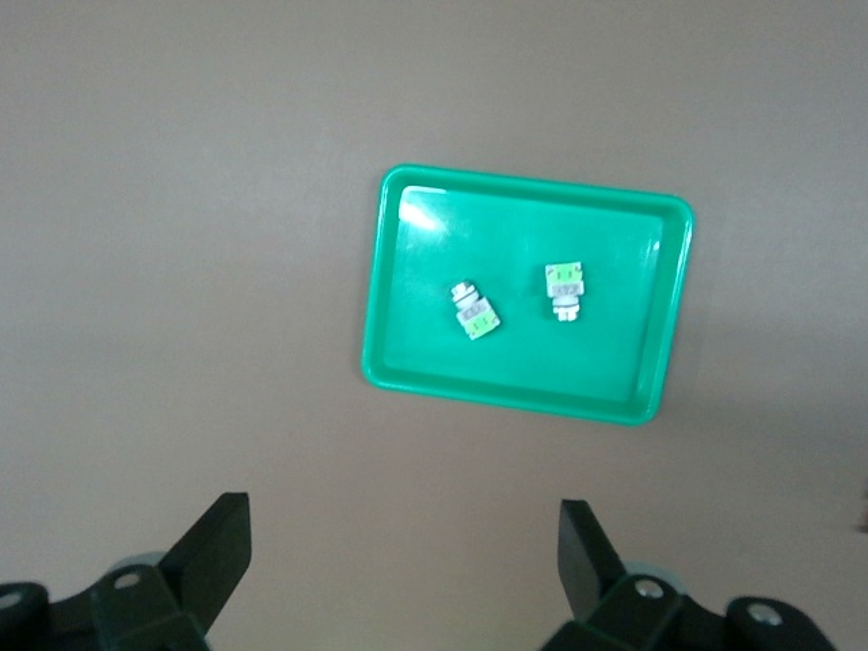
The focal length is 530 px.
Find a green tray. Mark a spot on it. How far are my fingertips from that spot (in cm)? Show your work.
Where the fingertips would meet: at (405, 530), depth ≈ 16.4 cm
Green tray: at (453, 227), depth ≈ 59.5 cm
Ahead = object depth - fingertip depth = 59.5 - 16.4 = 43.1 cm
Right of the fingertips ≈ 2.8 cm
Down from the fingertips ≈ -18.0 cm
Distance = √(ahead² + right² + down²) = √(43.1² + 2.8² + (-18.0)²) = 46.8 cm
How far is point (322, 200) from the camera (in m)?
0.603
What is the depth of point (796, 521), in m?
0.610
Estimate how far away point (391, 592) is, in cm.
66.8
